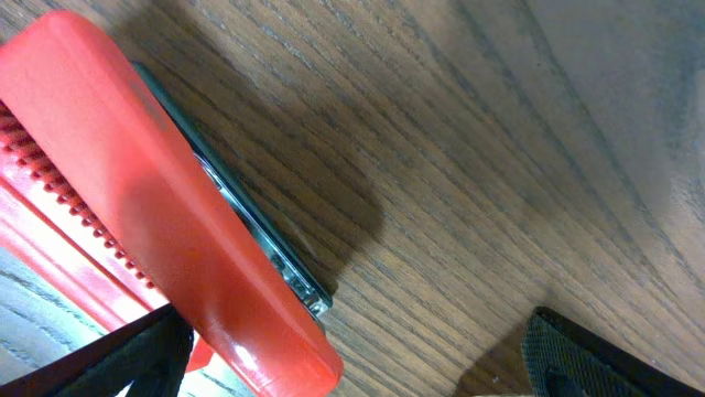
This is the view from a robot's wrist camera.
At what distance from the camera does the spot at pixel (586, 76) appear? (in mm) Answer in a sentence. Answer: The depth is 121 millimetres.
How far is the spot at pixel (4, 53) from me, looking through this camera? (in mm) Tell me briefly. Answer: 67 millimetres from the camera.
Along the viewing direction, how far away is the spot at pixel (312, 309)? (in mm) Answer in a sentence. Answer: It's roughly 120 millimetres from the lens.
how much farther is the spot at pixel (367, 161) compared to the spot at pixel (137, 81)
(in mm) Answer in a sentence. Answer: That's about 39 millimetres.
